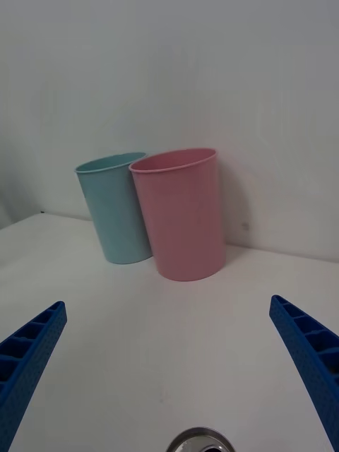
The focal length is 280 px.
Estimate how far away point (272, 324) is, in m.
0.401
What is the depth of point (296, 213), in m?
0.515
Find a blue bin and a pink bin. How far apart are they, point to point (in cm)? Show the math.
Blue bin: at (116, 209), depth ~ 57.5 cm
Pink bin: at (182, 212), depth ~ 47.3 cm
Offset across the image ~ 13.0 cm
Depth offset = 57.5 - 47.3 = 10.2 cm
Straight-line distance = sqrt(offset across the image**2 + depth offset**2) = sqrt(13.0**2 + 10.2**2) = 16.5 cm
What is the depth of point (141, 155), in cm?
64.9
